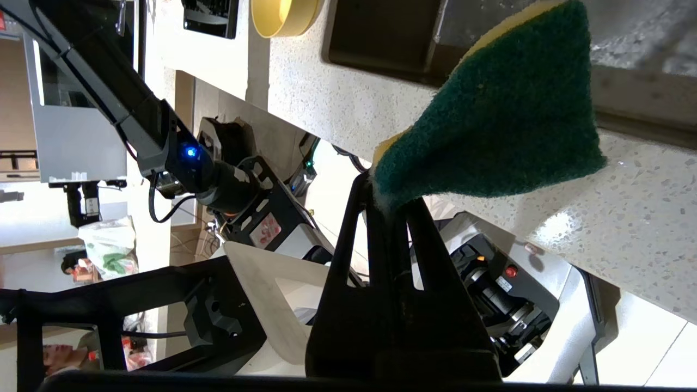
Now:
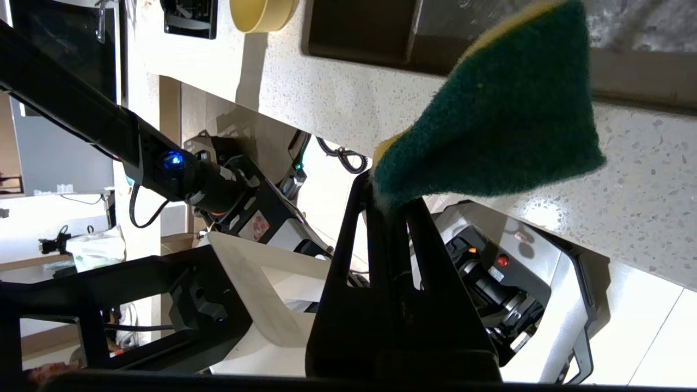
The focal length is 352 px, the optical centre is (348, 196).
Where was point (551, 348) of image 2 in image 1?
[557, 362]
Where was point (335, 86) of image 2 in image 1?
[354, 97]
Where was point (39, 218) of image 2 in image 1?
[52, 203]
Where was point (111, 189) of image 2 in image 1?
[123, 179]
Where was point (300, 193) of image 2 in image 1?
[309, 190]
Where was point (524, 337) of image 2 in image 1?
[529, 349]
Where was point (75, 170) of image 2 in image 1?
[90, 159]
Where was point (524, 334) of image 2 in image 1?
[529, 346]
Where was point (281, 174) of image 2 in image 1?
[291, 170]
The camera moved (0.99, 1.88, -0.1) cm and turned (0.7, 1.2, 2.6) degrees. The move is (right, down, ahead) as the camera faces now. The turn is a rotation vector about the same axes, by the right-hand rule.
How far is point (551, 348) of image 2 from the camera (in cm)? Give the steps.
Same point in image 1: (557, 362)
Lens distortion: small
Corrected for the turn = (557, 362) rotated by (-0.7, -1.2, -2.6) degrees = (556, 356)
Shift in y = 356 − 348 = 8 px, too small to triangulate
Estimated depth ≈ 84.6 cm
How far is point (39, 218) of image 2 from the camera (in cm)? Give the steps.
Same point in image 1: (52, 203)
Lens distortion: small
Corrected for the turn = (52, 203) rotated by (-0.7, -1.2, -2.6) degrees = (40, 221)
Shift in y = 221 − 218 = 3 px, too small to triangulate
Estimated depth ≈ 279.2 cm
